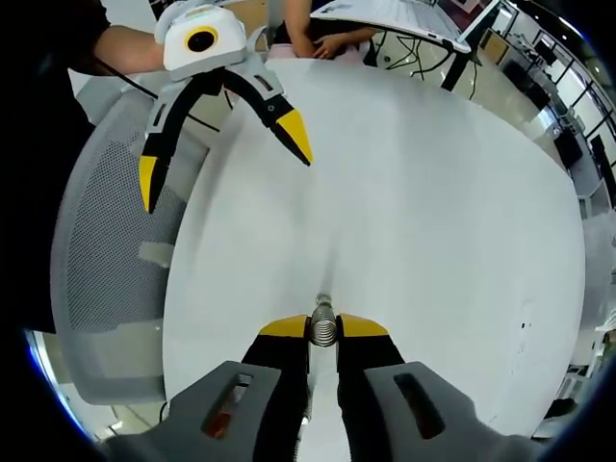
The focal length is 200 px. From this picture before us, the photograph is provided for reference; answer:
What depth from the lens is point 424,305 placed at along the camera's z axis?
21.0 centimetres

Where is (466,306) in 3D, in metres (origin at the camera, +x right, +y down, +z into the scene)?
(0.201, 0.108, 0.206)

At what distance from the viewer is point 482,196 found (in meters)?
0.25

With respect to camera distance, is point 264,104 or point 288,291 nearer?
point 264,104

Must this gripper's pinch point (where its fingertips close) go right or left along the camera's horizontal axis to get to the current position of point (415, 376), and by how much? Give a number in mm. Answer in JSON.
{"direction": "right", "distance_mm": 26}

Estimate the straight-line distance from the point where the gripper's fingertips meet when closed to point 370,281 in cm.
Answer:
10.9

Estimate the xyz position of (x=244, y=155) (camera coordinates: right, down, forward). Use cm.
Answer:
(-10.4, -10.2, 26.5)

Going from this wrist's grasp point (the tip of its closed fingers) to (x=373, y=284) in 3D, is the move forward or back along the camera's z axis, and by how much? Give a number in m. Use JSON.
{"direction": "forward", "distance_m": 0.093}

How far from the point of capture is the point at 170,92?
4.71 inches

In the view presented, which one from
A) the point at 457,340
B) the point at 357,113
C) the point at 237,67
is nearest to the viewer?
the point at 237,67

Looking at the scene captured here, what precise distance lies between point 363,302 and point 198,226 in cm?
22.6

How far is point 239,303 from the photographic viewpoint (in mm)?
213

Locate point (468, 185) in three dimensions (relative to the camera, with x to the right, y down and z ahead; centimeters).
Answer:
(23.8, -6.6, 25.4)

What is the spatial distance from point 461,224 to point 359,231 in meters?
0.15

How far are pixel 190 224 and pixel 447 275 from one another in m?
0.35

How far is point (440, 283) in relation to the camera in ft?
0.71

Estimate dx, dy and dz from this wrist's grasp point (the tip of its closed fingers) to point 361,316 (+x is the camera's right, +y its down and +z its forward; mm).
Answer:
(45, 38, 84)

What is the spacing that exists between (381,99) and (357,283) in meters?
0.31

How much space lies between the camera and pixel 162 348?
20.9 centimetres

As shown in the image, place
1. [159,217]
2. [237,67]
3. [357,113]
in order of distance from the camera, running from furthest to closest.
[357,113], [159,217], [237,67]

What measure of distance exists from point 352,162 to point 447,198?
146 millimetres

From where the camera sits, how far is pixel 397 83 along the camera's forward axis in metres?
0.32

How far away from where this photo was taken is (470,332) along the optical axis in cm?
19.6

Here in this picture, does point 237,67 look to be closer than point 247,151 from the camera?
Yes

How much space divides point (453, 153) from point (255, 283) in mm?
355

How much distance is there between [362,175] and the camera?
25.5cm
